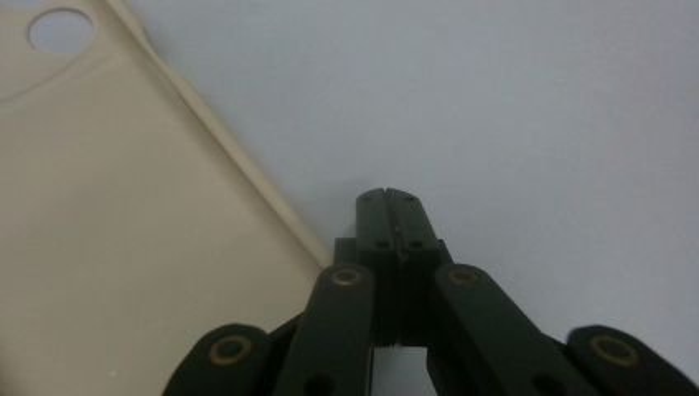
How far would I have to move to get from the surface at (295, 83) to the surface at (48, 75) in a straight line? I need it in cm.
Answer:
8 centimeters.
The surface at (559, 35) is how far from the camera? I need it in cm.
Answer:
16 centimeters.
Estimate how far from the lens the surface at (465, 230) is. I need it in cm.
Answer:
12 centimeters.
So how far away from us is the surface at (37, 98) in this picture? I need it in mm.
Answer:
103 millimeters.
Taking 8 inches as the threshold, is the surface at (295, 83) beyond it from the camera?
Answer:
No.
